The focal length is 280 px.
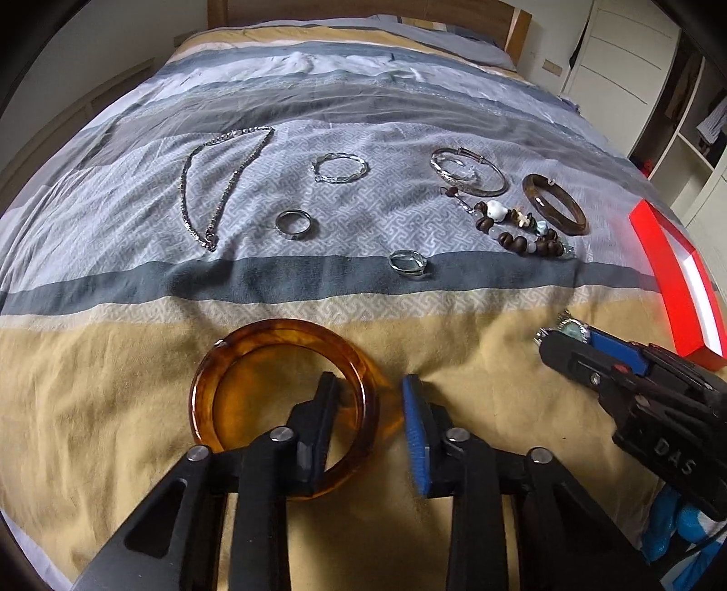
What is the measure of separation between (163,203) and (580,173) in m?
0.469

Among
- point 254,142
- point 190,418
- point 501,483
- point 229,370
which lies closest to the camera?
point 501,483

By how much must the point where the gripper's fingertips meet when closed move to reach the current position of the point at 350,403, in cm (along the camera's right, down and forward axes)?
(-0.7, 0.1, -2.7)

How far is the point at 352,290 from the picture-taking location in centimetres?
12.9

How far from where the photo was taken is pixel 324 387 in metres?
0.100

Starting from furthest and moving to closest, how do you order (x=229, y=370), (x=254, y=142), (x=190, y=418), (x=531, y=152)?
(x=531, y=152), (x=254, y=142), (x=229, y=370), (x=190, y=418)

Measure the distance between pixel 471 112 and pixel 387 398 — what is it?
16.01 inches

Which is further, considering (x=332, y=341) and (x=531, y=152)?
(x=531, y=152)

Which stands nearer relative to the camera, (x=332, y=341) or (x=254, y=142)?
(x=332, y=341)

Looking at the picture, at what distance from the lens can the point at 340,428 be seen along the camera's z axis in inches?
3.88

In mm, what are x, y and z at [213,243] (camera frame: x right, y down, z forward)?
(-85, -36, 132)

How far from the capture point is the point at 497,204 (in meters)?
0.164

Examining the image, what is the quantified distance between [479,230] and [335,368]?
0.398ft

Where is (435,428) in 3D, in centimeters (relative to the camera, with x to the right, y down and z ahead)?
(2.0, 3.6, 7.9)

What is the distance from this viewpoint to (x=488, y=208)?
168mm

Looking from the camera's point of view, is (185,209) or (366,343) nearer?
(366,343)

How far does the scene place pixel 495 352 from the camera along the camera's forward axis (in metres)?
0.120

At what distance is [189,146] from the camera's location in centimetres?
18.6

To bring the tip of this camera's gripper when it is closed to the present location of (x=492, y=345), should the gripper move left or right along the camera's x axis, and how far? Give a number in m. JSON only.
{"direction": "right", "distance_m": 0.057}

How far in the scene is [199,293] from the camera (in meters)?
0.116

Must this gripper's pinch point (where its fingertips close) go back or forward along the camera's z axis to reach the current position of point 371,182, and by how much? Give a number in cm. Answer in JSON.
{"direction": "forward", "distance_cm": 4.2}

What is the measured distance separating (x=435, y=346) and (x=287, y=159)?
16.6cm

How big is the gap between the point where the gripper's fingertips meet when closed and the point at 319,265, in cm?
6.1

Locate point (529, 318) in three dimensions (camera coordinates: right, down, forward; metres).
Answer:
(0.085, 0.004, 0.132)

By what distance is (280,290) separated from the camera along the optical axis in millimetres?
124

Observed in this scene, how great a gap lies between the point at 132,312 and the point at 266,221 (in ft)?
0.293

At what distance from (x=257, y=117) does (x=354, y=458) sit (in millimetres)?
303
